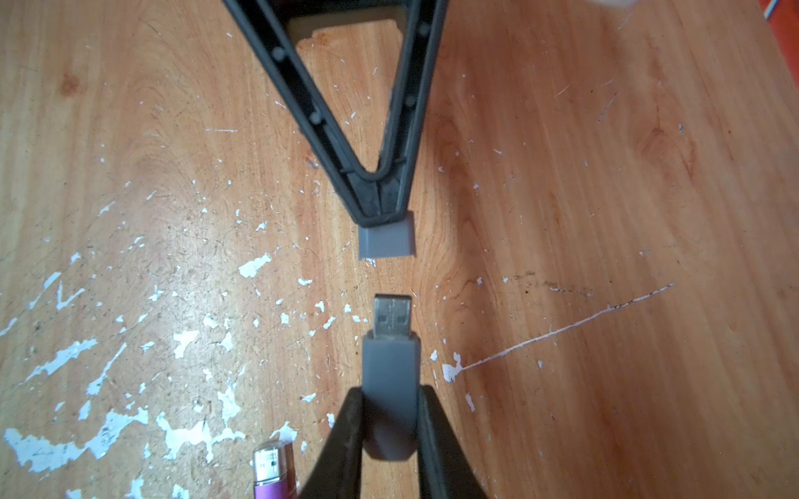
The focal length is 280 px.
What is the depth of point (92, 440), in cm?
15.6
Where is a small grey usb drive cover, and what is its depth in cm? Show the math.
Position in the image: (386, 241)
Endpoints: (359, 237), (414, 233)
Size in pixels = sqrt((414 - 359)^2 + (237 - 233)^2) = 55 px
Actual size ≈ 1.8 cm
Distance = focal length * actual size / size in pixels = 280 * 1.8 / 55 = 9.2 cm
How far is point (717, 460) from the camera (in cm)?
18.7
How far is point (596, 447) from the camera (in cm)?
18.2
